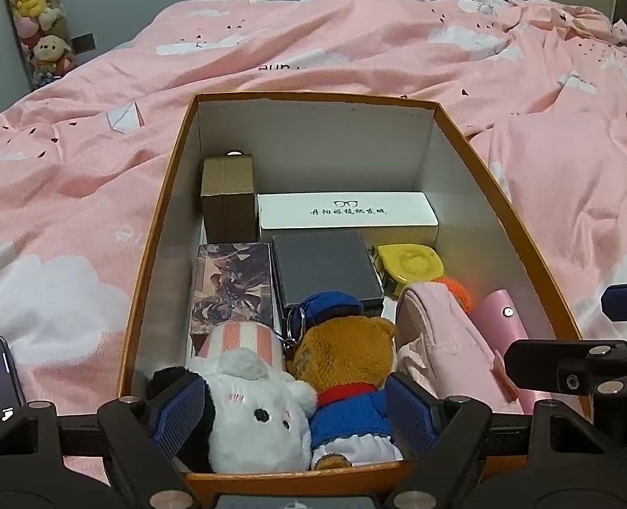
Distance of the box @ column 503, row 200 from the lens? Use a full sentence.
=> The distance between the lens and the box @ column 503, row 200 is 25.5 cm.
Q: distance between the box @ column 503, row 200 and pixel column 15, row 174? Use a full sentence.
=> The segment joining the box @ column 503, row 200 and pixel column 15, row 174 has a length of 41.1 cm.
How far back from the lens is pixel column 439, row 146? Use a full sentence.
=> The camera sees pixel column 439, row 146 at a depth of 34.1 cm.
